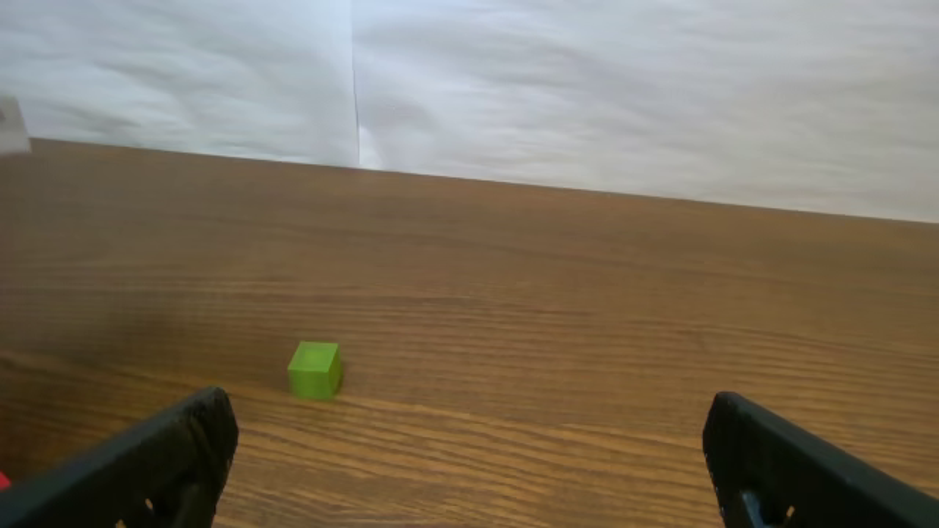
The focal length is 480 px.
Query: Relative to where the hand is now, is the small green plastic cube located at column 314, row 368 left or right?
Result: left
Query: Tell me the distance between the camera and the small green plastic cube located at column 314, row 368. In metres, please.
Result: 0.306 m
